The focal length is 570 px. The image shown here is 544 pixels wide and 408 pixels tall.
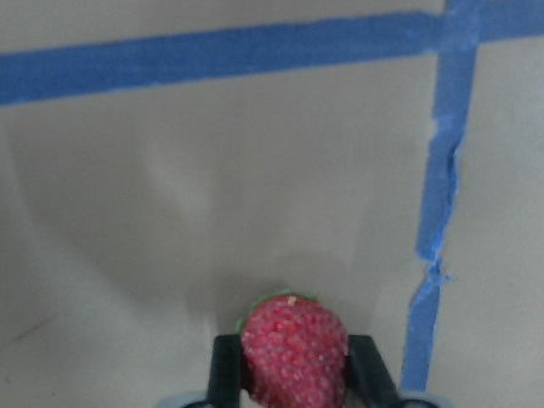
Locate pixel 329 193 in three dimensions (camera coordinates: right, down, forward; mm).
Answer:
(14, -3, 142)

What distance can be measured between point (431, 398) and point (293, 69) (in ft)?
0.359

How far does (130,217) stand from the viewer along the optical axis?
0.131 meters

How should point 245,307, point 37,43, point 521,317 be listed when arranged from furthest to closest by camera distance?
point 521,317, point 245,307, point 37,43

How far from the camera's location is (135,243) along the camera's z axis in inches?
5.28

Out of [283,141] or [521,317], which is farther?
[521,317]

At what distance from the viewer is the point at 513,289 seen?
0.578 ft

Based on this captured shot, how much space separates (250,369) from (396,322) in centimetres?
5.4

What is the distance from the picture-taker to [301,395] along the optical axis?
13.1 centimetres

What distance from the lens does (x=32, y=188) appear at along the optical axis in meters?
0.122

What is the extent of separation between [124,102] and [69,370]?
2.92 inches

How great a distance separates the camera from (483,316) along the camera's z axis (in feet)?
0.585

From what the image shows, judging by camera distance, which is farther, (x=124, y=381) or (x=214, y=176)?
(x=124, y=381)

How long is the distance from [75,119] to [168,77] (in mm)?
21

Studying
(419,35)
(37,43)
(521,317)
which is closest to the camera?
(37,43)

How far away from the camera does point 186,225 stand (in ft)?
0.445

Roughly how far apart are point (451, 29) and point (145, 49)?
68mm

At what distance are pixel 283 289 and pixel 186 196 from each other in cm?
3.9

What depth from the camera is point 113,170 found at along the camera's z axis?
0.125m

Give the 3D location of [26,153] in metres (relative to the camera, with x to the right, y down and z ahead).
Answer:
(-0.052, -0.011, 0.118)

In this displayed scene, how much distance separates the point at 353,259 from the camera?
0.154 m

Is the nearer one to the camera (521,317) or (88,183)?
(88,183)

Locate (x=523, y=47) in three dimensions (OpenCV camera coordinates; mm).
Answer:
(60, -37, 138)
